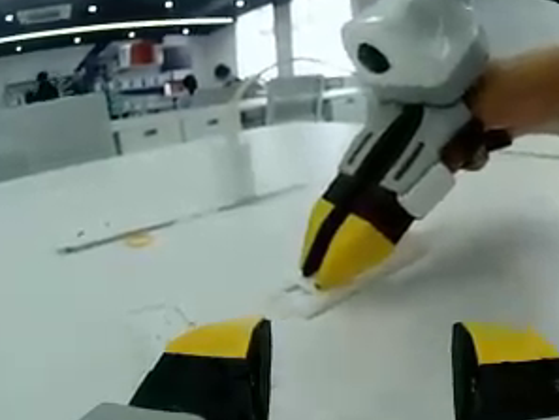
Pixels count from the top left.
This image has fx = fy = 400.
**Question:** Need the closer of the spot at (334, 0) and the spot at (64, 174) to the camera.
**Answer:** the spot at (64, 174)

**Question:** What depth would a depth sensor at the camera report for the spot at (518, 296)?
**Answer:** 210 mm

**Question:** For this image, determine the depth of the spot at (512, 72).
**Answer:** 222 mm

